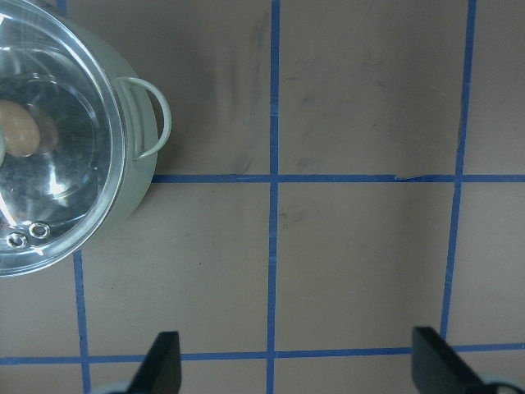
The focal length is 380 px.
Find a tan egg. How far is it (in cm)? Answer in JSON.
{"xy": [17, 122], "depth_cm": 36.2}
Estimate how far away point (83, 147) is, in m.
0.410
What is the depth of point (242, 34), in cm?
44.0
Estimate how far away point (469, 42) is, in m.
0.457
